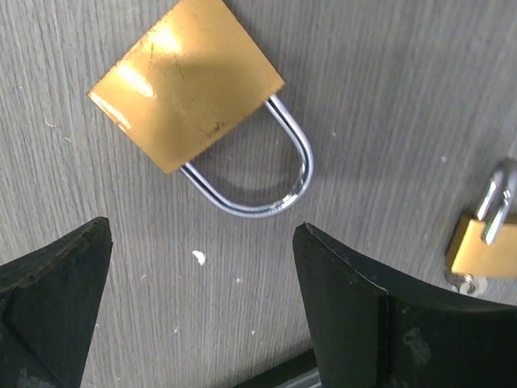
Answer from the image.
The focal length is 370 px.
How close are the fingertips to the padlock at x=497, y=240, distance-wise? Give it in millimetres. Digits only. 143
